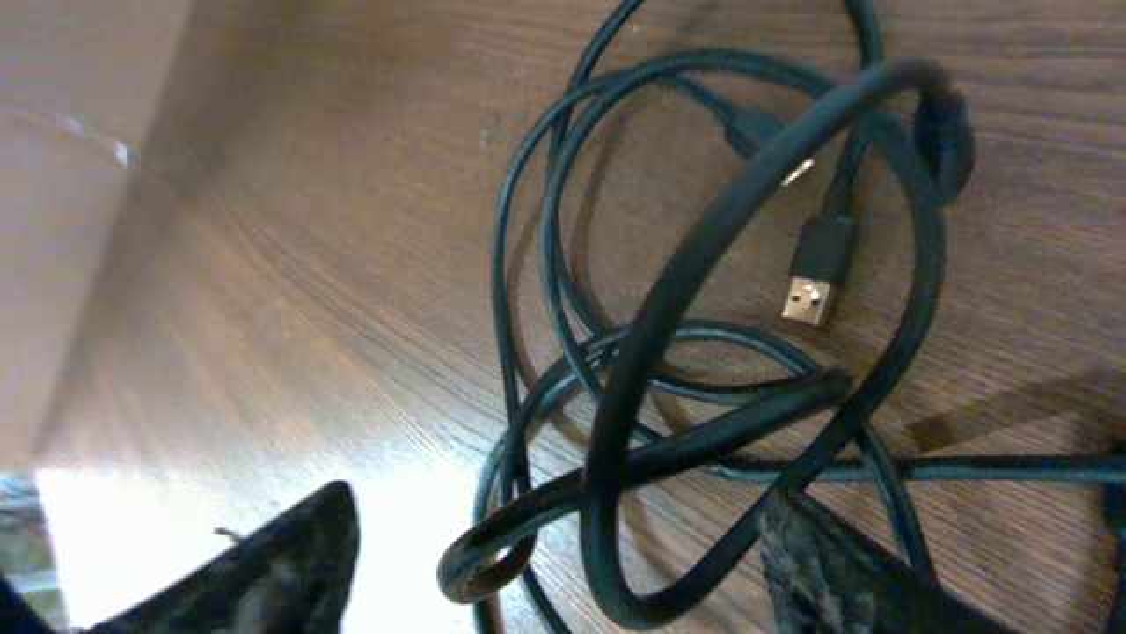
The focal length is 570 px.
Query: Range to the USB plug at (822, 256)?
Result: About 6.6 in from the camera.
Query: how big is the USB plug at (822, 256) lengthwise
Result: Best guess, 1.3 in.
